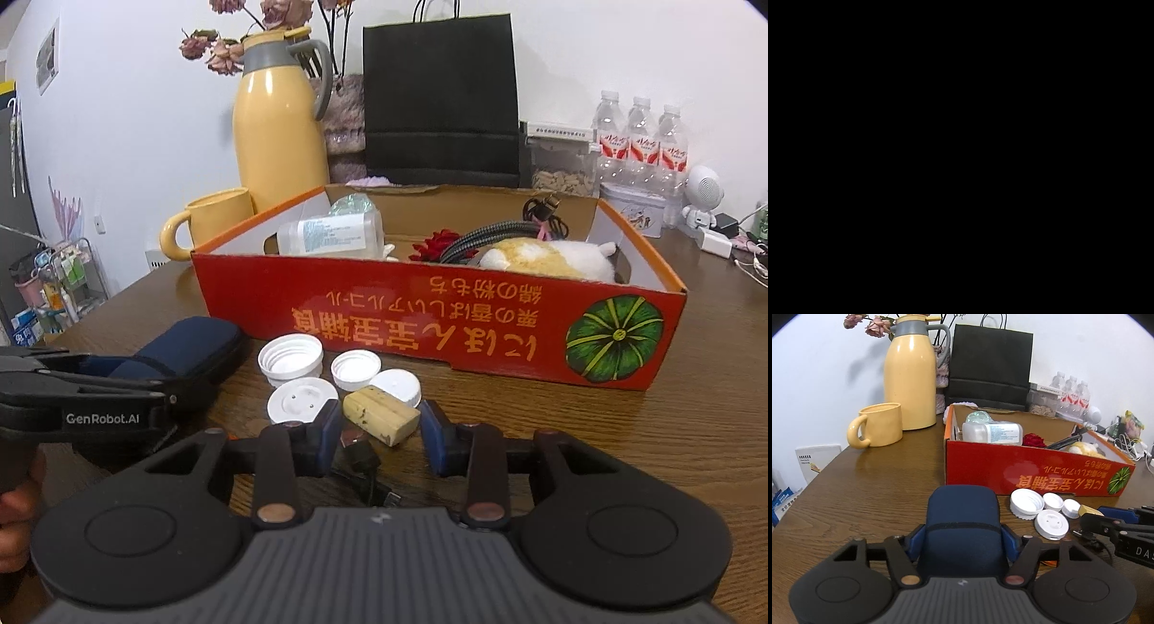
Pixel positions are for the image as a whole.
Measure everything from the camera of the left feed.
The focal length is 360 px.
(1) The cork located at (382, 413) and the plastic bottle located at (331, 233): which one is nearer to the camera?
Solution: cork
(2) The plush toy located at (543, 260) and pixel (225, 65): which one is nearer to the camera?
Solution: plush toy located at (543, 260)
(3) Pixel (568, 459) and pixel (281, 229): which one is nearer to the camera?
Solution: pixel (568, 459)
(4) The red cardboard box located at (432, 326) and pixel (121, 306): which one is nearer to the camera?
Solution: red cardboard box located at (432, 326)
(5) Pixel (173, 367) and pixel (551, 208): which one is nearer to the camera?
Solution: pixel (173, 367)
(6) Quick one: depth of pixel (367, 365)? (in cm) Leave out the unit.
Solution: 21.0
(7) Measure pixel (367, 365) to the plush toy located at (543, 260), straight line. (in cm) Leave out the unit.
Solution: 12.9
